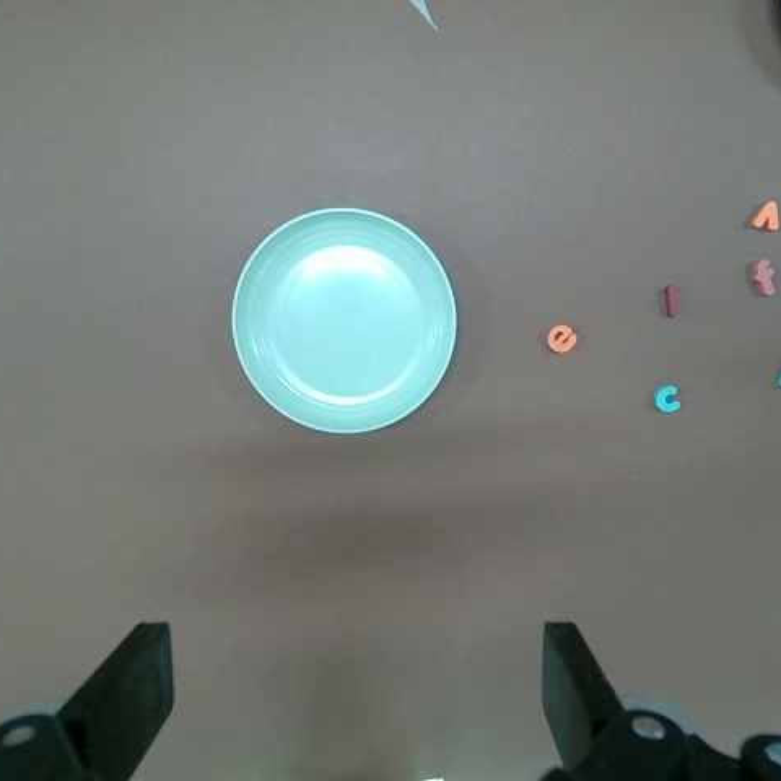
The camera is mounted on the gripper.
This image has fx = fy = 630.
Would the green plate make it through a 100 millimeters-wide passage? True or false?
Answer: False
